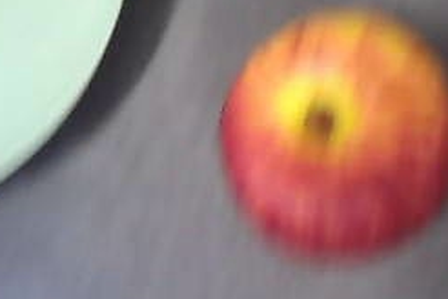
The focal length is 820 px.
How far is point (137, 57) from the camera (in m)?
0.32
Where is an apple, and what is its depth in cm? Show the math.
Pixel: (337, 128)
Endpoints: (297, 20), (384, 246)
Size in pixels = √((384 − 297)² + (246 − 20)²) = 242 px
Actual size ≈ 7.2 cm
Depth = focal length × actual size / size in pixels = 820 × 7.2 / 242 = 24.4 cm
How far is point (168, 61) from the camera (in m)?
0.32
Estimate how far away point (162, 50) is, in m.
0.32
